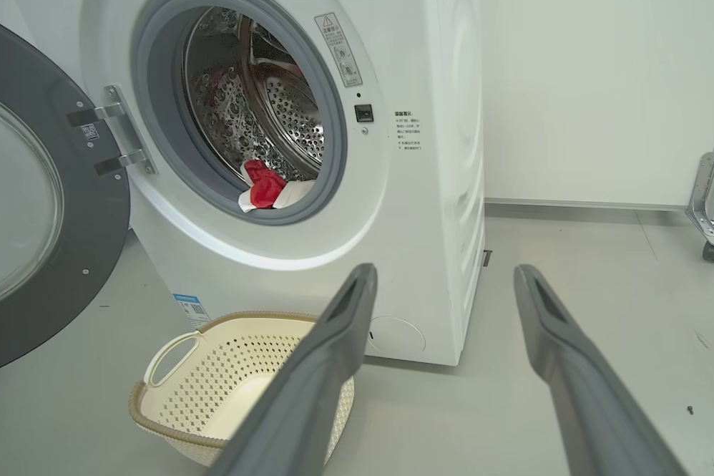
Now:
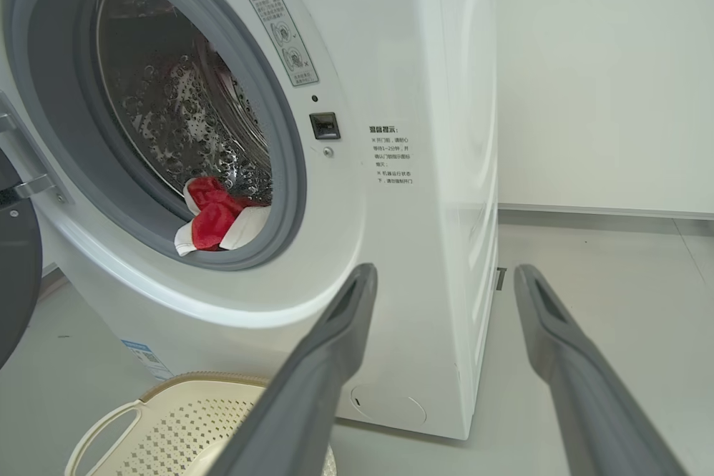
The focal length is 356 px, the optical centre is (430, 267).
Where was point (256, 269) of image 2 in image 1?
[299, 223]
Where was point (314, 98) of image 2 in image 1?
[358, 94]
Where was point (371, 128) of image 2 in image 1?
[396, 113]
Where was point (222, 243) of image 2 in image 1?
[274, 204]
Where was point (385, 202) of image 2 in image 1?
[402, 164]
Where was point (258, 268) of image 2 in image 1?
[301, 221]
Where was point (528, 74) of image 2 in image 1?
[509, 87]
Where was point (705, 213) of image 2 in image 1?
[659, 205]
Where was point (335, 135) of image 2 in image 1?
[370, 119]
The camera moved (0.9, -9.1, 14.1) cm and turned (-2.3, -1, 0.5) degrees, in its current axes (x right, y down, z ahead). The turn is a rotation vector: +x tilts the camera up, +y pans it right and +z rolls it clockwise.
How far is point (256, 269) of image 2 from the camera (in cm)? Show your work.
Same point in image 1: (299, 223)
Lens distortion: small
Without the rotation = (299, 223) rotated by (2.3, 1, -0.5) degrees = (305, 210)
Shift in y = 210 - 269 = -59 px
Pixels from centre = 210 - 267 = -57 px
Depth = (focal length * move down - pixels from centre * move ahead) / shift = (356 * (-9.1) - (-57) * 14.1) / (-59) = (-3239.6 - (-803.7)) / (-59) = -2435.9 / (-59) = 41.3 cm
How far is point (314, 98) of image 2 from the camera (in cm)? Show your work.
Same point in image 1: (358, 94)
Lens distortion: small
Without the rotation = (358, 94) rotated by (2.3, 1, -0.5) degrees = (361, 77)
Shift in x = 361 - 314 = 47 px
Pixels from centre = 361 - 430 = -69 px
Depth = (focal length * move right - pixels from centre * move ahead) / shift = (356 * 0.9 - (-69) * 14.1) / 47 = (320.4 - (-972.9)) / 47 = 1293.3 / 47 = 27.5 cm
